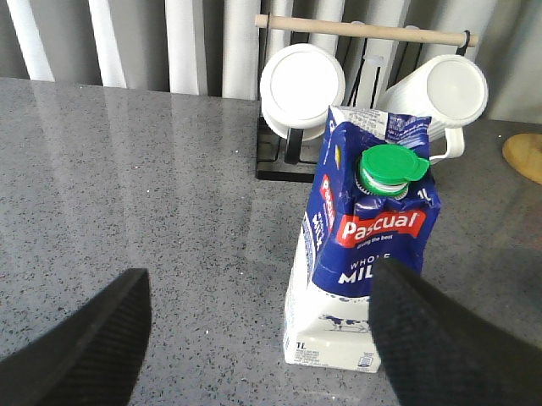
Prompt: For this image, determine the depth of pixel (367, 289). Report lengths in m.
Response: About 0.259 m.

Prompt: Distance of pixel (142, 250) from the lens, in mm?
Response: Estimated at 413 mm.

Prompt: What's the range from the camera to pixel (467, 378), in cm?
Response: It's roughly 6.9 cm from the lens.

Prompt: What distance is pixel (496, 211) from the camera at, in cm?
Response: It's roughly 51.6 cm from the lens.

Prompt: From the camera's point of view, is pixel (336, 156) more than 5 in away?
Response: yep

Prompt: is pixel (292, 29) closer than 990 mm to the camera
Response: yep

